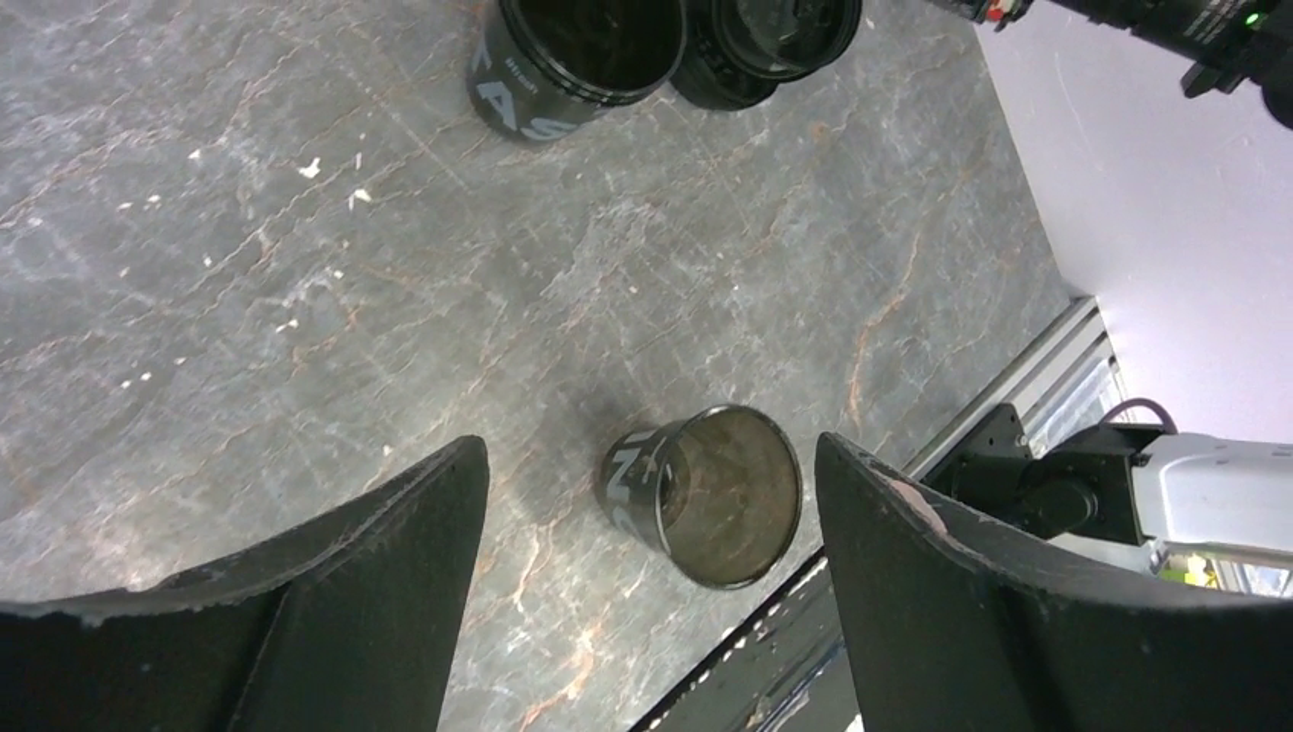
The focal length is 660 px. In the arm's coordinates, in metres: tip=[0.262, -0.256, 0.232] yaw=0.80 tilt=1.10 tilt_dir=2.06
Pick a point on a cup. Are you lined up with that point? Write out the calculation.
Cup: at (706, 525)
Where the gripper would land if it went straight down: (433, 453)
Offset right in the picture: about 0.120 m
Offset up in the picture: about -0.037 m
Picture right, in the arm's axes = (cos(yaw), sin(yaw)) = (cos(0.80), sin(0.80)) = (0.697, 0.717)
Picture up, in the arm's axes = (-sin(yaw), cos(yaw)) = (-0.717, 0.697)
Move = offset right * picture right + offset up * picture up = 0.120 * (0.697, 0.717) + (-0.037) * (-0.717, 0.697) = (0.110, 0.060) m
New position = tip + move = (0.262, -0.256) + (0.110, 0.060) = (0.372, -0.196) m
Length of the move = sqrt(0.110^2 + 0.060^2) = 0.125 m
Lined up (within 0.02 m)? 0.125 >= 0.02, so no
